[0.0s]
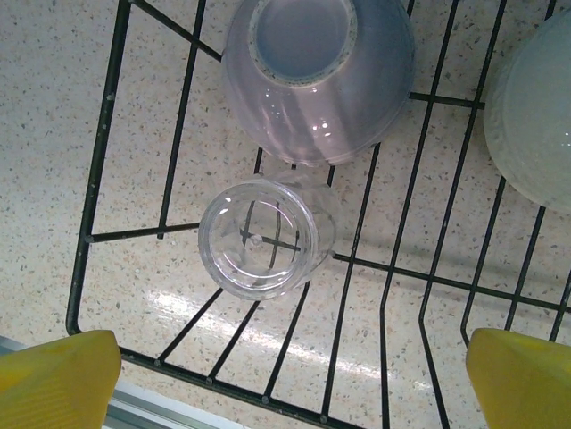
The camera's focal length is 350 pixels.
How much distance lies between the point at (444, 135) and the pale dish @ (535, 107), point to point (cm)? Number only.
7.1
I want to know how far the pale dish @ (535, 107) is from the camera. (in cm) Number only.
16.5
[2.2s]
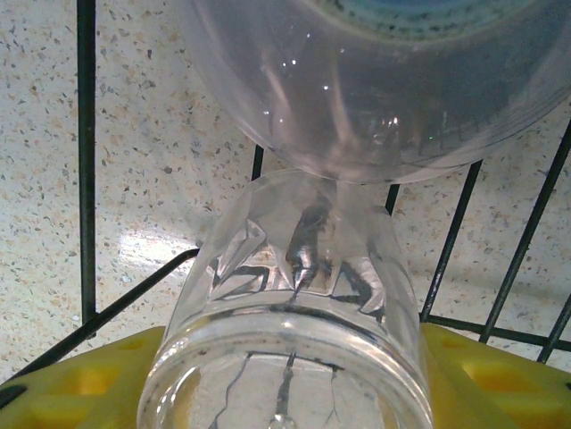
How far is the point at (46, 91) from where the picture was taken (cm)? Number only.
15.3
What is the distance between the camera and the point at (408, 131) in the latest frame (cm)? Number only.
6.9
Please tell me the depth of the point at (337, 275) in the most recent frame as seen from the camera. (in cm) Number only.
7.4
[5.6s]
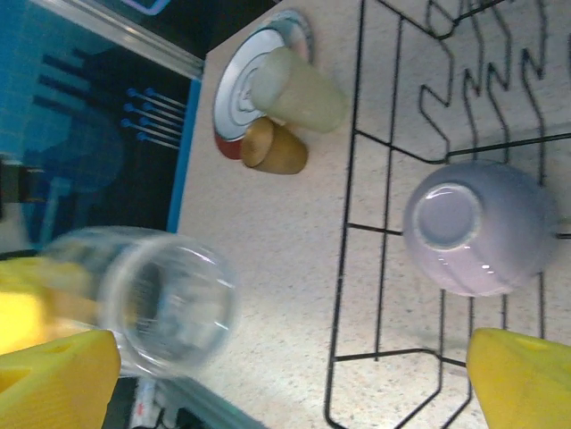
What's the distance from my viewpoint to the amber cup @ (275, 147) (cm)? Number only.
45.7
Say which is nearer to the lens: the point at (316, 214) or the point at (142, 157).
point at (316, 214)
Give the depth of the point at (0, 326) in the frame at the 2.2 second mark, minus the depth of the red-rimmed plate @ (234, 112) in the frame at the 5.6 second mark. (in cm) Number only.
-44.3
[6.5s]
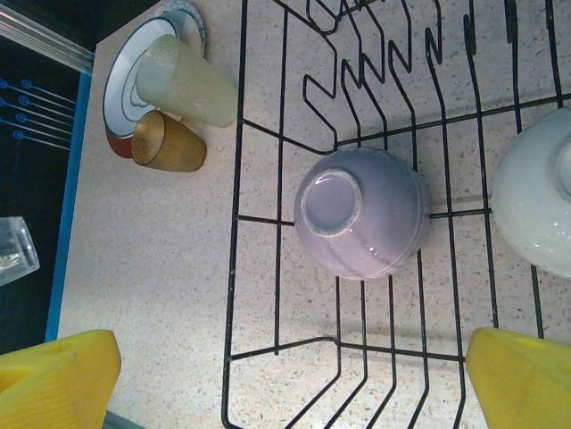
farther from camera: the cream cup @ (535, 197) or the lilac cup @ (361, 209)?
lilac cup
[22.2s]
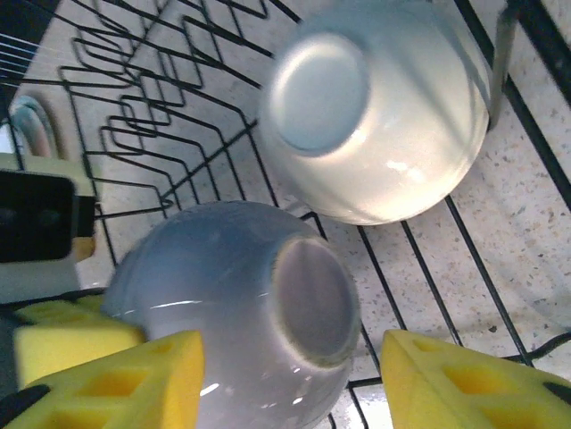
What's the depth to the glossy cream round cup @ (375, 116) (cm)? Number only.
13.1
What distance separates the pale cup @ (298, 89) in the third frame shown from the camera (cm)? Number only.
40.4
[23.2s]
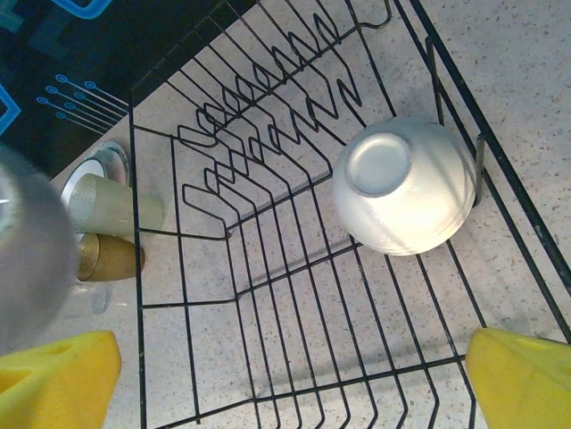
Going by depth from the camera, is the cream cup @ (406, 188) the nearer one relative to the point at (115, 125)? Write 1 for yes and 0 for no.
1
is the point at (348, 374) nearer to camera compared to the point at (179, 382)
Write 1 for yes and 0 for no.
1
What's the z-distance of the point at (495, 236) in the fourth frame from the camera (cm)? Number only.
27.6
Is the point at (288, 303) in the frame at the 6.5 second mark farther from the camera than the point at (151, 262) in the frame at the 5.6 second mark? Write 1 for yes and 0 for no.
1
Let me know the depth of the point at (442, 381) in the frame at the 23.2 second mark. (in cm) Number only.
27.7
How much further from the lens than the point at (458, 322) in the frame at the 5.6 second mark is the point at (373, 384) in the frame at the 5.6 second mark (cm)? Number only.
4.9
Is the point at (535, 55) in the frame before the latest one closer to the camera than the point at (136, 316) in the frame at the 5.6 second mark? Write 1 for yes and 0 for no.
0
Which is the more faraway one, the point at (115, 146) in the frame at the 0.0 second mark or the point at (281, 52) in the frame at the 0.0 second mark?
point at (115, 146) in the frame at the 0.0 second mark
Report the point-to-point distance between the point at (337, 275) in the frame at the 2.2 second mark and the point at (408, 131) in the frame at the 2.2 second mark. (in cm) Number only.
3.3
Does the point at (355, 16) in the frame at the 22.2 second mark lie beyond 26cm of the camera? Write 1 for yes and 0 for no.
0
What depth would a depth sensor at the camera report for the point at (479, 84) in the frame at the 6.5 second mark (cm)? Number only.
29.9
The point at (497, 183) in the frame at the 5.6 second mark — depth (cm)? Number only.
25.2
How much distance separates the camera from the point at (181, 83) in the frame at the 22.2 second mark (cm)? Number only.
32.4
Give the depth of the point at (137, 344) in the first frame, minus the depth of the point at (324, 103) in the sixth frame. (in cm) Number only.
-11.4
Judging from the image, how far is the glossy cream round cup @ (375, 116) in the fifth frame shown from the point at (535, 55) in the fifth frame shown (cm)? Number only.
10.4
